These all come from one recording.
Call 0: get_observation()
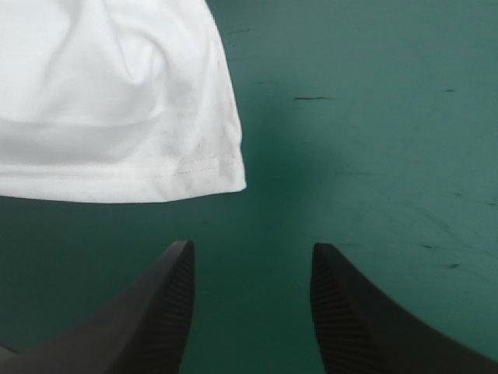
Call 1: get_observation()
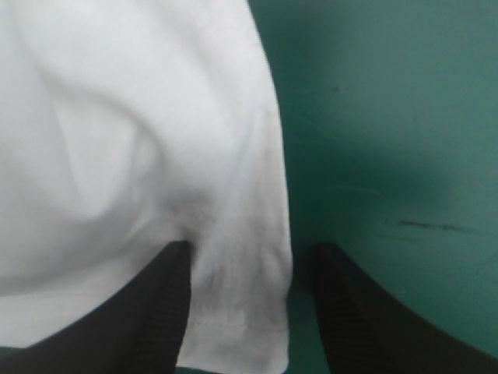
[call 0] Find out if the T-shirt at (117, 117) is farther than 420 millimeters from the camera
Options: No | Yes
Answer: No
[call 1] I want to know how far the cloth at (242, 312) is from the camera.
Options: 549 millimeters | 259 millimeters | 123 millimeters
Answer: 123 millimeters
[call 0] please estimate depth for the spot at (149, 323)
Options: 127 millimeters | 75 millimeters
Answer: 75 millimeters
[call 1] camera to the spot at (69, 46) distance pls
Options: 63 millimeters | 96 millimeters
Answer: 96 millimeters
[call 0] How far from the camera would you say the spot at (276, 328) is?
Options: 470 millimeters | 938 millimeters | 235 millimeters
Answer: 235 millimeters
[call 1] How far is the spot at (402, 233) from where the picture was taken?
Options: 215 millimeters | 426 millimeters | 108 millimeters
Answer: 108 millimeters
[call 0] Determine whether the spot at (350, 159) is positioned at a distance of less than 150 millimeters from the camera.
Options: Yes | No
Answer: No
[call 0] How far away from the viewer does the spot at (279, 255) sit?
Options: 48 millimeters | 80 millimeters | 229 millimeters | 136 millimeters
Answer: 229 millimeters
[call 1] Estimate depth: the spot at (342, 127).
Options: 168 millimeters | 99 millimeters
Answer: 99 millimeters
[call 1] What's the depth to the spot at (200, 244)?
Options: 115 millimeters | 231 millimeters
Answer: 115 millimeters
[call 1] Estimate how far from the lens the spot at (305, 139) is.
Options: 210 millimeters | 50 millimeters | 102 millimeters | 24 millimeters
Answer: 102 millimeters
